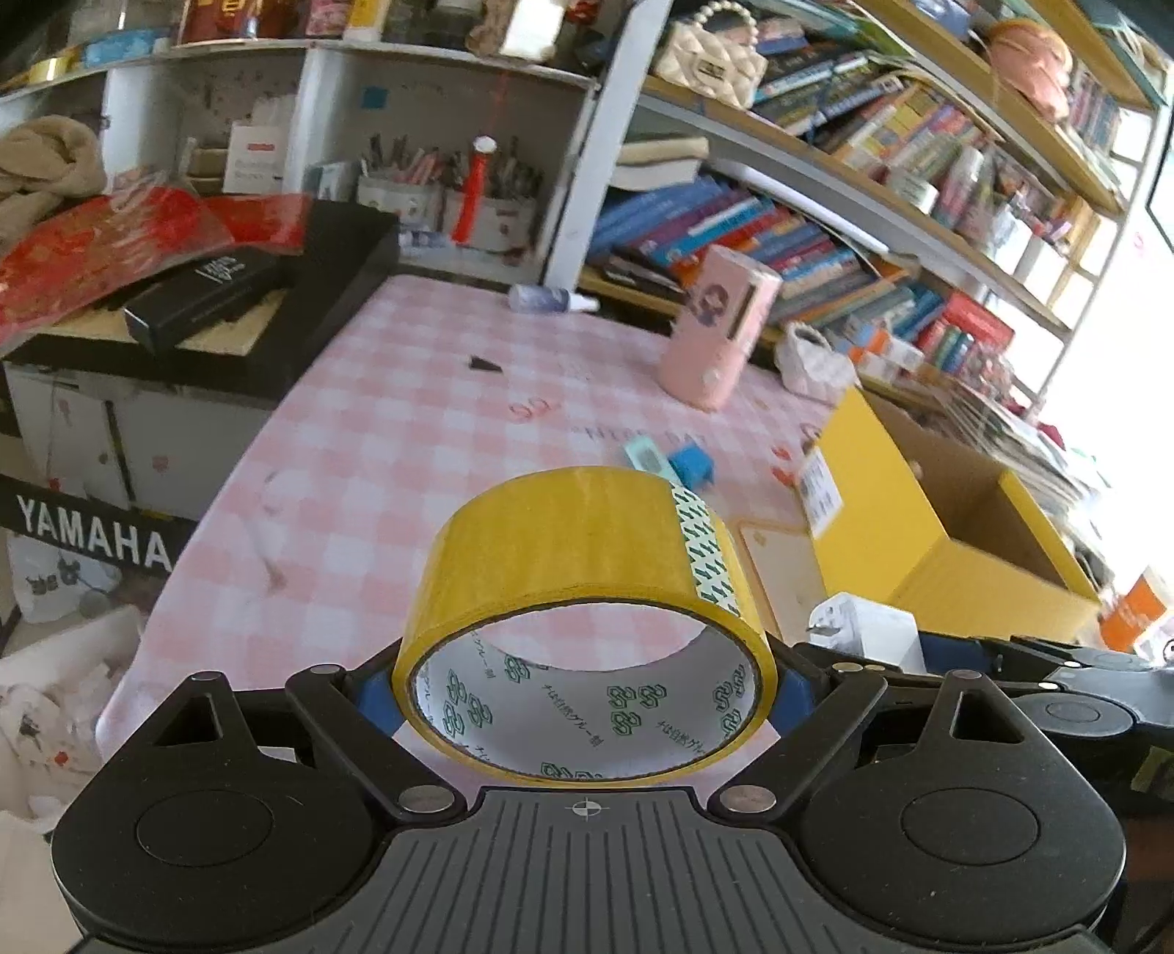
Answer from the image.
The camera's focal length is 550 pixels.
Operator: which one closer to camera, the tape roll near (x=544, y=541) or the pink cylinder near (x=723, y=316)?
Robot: The tape roll
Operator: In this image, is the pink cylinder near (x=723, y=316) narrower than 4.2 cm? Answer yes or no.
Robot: No
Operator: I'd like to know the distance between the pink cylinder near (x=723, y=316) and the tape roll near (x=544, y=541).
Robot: ~472 mm
